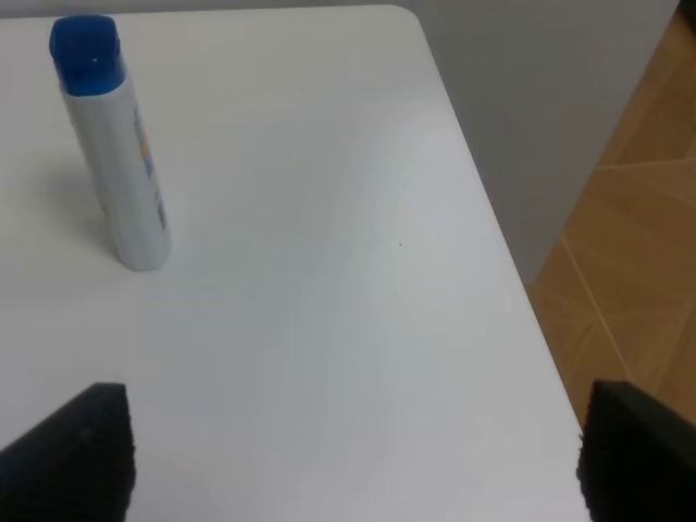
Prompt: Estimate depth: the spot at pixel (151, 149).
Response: Around 20.5in

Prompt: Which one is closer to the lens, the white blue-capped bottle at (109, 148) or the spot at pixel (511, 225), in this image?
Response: The white blue-capped bottle at (109, 148)

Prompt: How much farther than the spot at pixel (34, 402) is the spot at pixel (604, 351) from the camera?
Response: Around 42.0in

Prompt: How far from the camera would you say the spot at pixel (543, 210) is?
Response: Around 46.4in

